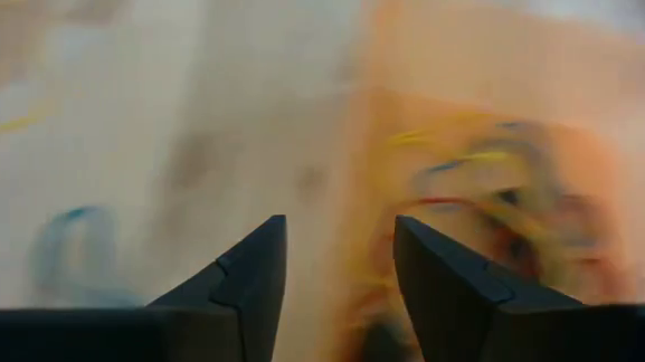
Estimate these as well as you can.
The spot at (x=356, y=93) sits 22.0 cm from the camera.
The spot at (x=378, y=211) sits 19.6 cm from the camera.
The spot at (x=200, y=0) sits 23.0 cm from the camera.
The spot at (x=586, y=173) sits 21.9 cm from the camera.
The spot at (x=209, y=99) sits 20.7 cm from the camera.
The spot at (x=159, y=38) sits 21.6 cm from the camera.
